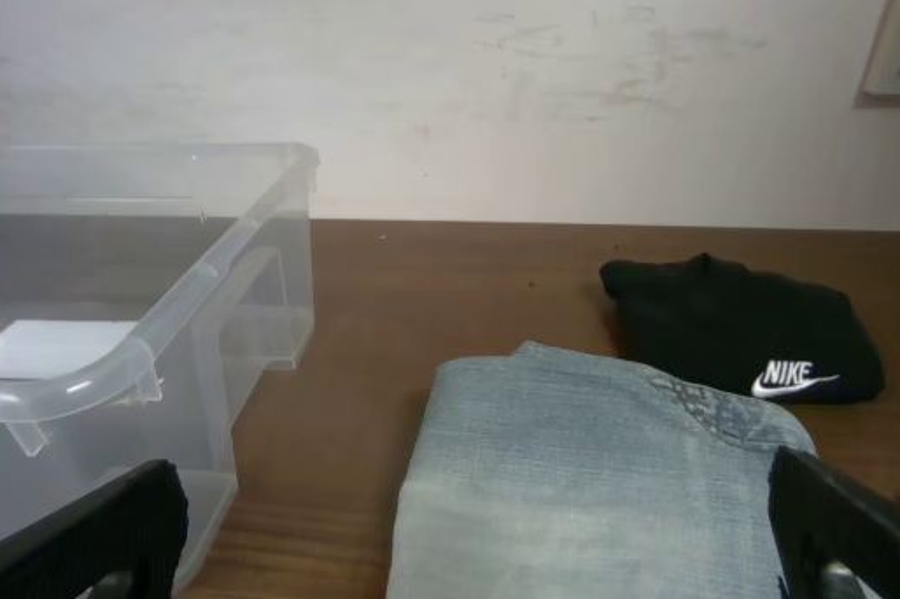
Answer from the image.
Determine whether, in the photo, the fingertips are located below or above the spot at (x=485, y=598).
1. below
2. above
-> 2. above
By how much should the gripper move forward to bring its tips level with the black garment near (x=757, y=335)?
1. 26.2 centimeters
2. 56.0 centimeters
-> 1. 26.2 centimeters
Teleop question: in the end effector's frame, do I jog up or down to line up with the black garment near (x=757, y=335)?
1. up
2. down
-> 2. down
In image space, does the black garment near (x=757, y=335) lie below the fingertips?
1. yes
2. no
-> 2. no
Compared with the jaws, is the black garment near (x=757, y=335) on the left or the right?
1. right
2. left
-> 1. right
